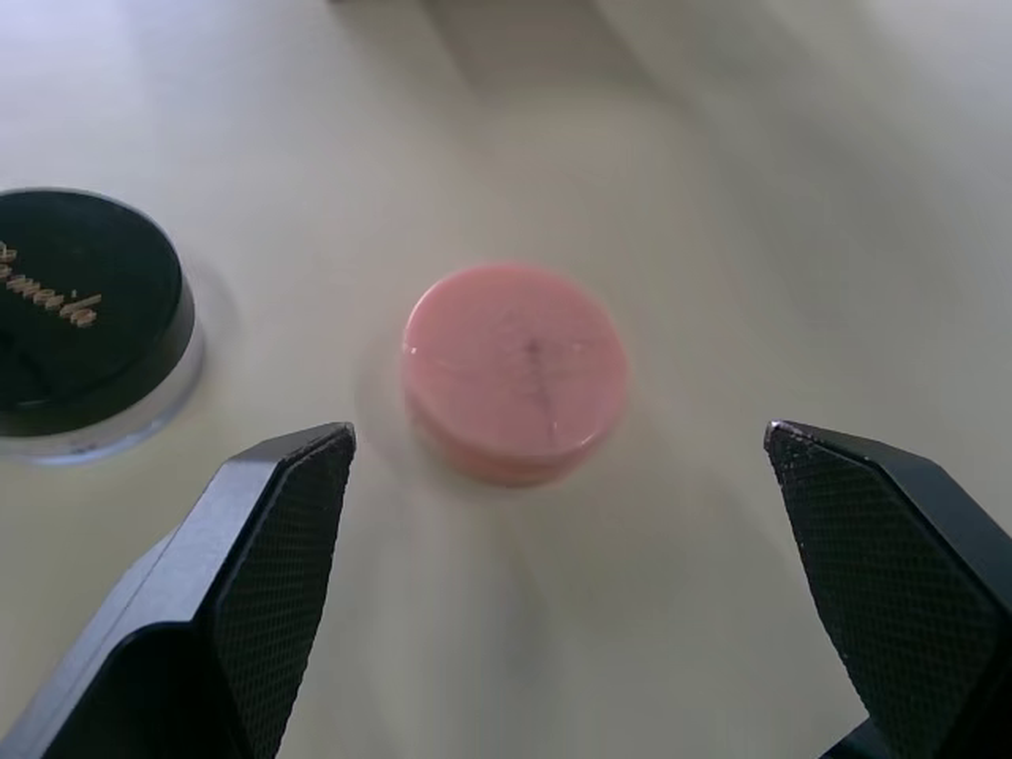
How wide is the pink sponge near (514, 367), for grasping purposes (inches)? 2.1 in
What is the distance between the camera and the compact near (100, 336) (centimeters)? 12.1 cm
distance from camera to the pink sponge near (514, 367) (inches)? 5.7 in
